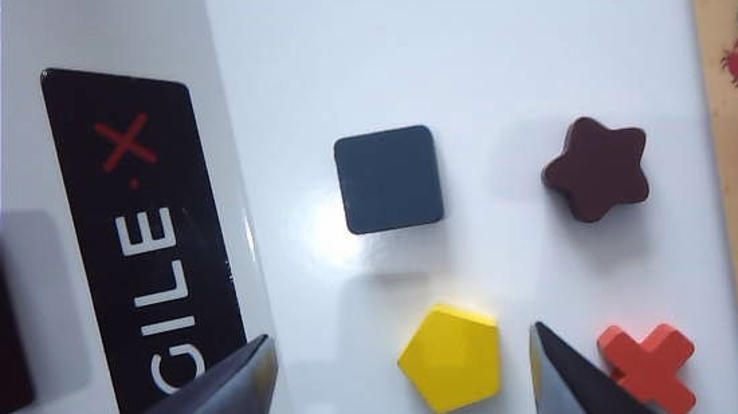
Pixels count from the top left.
If I put my fingers on the left side of the brown star block at [597, 173], from the camera's view, are they between the brown star block at [597, 173] and the navy-grey cube at [389, 166]?
Yes

If the image were rotated 90 degrees counterclockwise, would the navy-grey cube at [389, 166] be above or below the brown star block at [597, 173]?
Below

